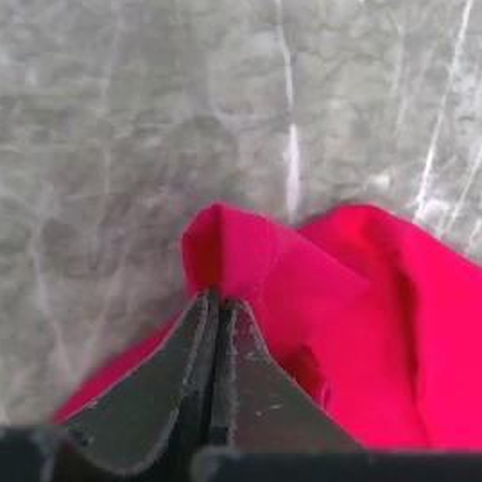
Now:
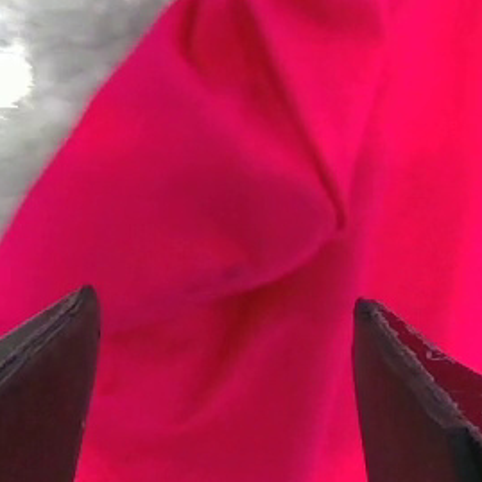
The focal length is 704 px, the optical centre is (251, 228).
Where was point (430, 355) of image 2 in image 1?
on the gripper
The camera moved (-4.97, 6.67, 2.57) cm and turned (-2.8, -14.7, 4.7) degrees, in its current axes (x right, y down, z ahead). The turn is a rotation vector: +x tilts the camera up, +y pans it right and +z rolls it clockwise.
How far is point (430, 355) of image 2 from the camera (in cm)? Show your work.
Match in image 1: it moves with the camera, so can't triangulate
Estimated depth: about 10.9 cm
